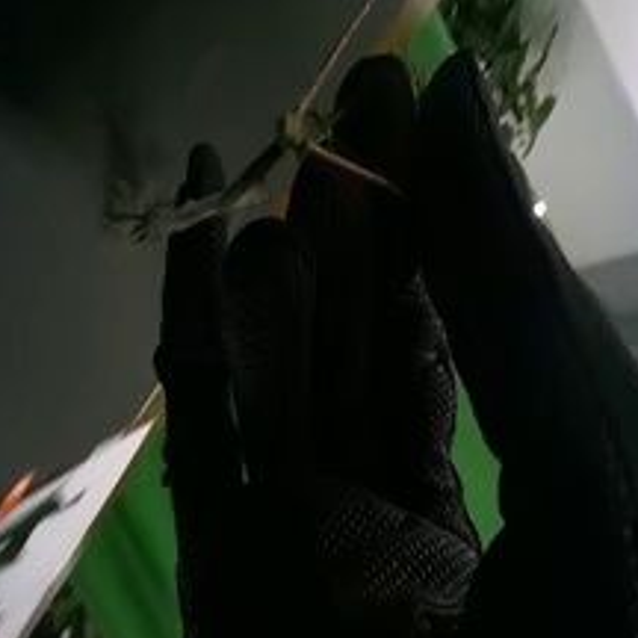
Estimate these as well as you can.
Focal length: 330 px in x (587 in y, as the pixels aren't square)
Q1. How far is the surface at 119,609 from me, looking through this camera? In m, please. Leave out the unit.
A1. 1.318

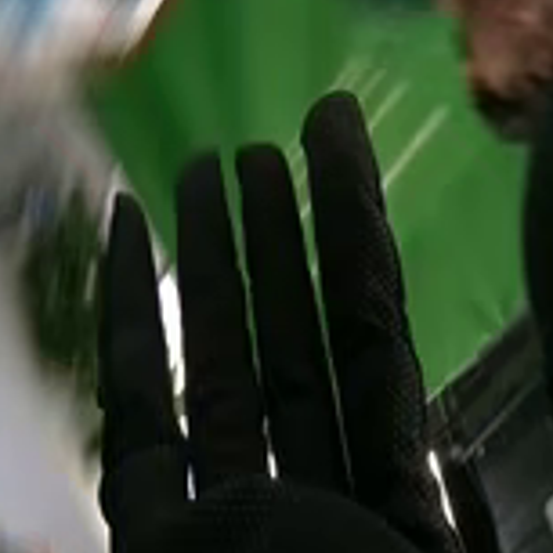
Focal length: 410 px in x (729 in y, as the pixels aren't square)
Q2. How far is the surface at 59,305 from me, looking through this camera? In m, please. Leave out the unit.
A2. 2.561

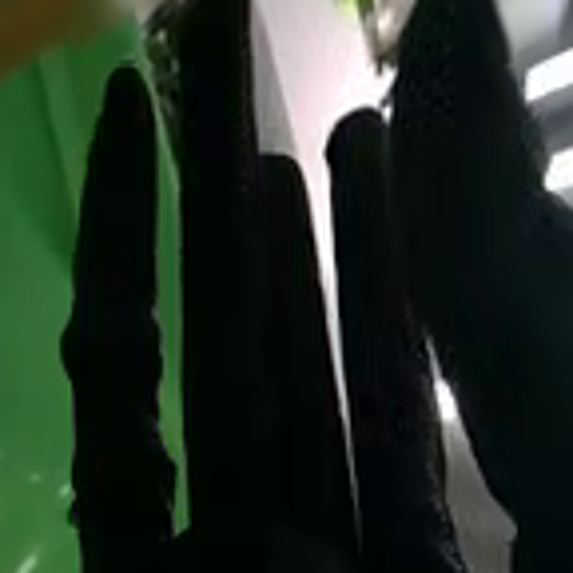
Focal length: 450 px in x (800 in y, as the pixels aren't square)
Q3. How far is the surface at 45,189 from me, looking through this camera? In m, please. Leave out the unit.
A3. 1.222

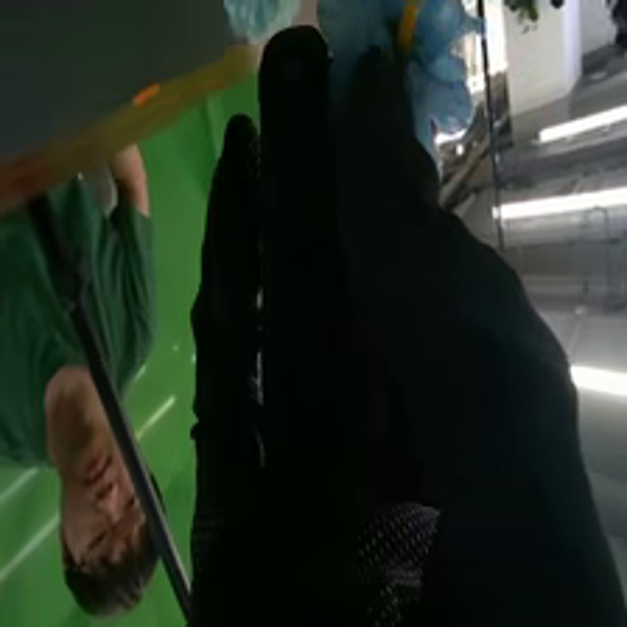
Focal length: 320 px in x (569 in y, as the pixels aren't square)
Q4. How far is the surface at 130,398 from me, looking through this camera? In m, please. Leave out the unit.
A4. 1.131

